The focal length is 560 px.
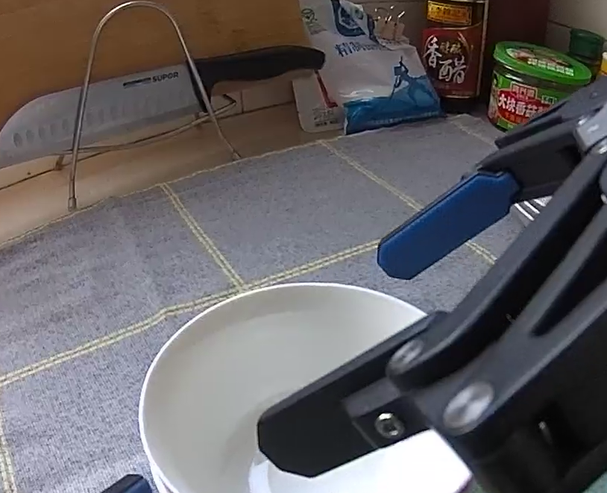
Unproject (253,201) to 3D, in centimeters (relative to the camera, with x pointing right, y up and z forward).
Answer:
(-3.7, 3.4, 41.2)

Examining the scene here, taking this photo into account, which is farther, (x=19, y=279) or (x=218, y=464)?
(x=19, y=279)

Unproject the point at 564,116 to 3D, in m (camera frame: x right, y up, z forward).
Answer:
(0.081, 0.044, 0.161)

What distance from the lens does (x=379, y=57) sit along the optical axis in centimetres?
52.6

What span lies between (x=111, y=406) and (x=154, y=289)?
0.087 m

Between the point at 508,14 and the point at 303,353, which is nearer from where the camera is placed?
the point at 303,353

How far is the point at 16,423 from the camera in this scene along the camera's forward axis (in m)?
0.238

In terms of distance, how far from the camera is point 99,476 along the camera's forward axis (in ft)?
0.703

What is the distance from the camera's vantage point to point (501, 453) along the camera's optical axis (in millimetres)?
57

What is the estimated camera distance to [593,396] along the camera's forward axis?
0.056 m

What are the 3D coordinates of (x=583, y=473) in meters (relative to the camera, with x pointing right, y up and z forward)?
(0.034, -0.026, 0.057)

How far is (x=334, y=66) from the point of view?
20.39 inches

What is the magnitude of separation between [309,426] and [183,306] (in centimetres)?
21.1

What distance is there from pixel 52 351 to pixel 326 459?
0.738ft

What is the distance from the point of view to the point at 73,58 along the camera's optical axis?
39.9 centimetres

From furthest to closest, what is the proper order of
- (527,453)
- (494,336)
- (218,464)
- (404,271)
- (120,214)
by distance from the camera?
(120,214) → (404,271) → (218,464) → (494,336) → (527,453)

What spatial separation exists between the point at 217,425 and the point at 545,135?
13.9cm

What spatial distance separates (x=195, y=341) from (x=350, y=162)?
1.018 feet

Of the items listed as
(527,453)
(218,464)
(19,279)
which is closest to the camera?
(527,453)

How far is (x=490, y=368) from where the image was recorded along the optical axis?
0.212 feet

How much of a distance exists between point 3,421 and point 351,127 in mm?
393

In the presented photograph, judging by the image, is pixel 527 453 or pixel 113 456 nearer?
pixel 527 453

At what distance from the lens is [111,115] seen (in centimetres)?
42.1
